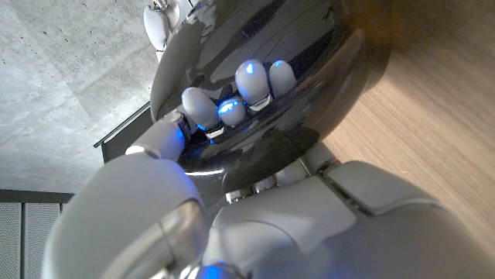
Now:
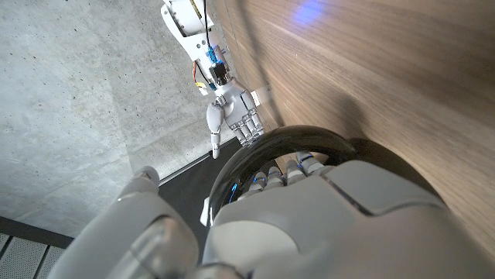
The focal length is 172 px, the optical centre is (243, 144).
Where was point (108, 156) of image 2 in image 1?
[49, 99]
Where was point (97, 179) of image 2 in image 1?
[47, 129]
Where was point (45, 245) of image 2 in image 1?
[18, 203]
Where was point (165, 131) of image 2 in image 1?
[113, 60]
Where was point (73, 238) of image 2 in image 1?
[48, 192]
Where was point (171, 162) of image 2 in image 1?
[132, 99]
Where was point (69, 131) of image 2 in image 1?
out of view
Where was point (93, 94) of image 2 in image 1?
out of view
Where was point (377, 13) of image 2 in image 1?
out of view
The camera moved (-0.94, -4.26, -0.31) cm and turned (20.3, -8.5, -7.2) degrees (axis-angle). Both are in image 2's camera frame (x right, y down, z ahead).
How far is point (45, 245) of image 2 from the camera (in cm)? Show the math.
Same point in image 1: (18, 203)
Lens distortion: small, but non-square pixels can throw off triangulation
Depth by eye ≈ 111.6 cm
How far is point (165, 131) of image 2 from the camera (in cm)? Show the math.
Same point in image 1: (113, 60)
Lens distortion: small, but non-square pixels can throw off triangulation
Depth by eye ≈ 100.3 cm
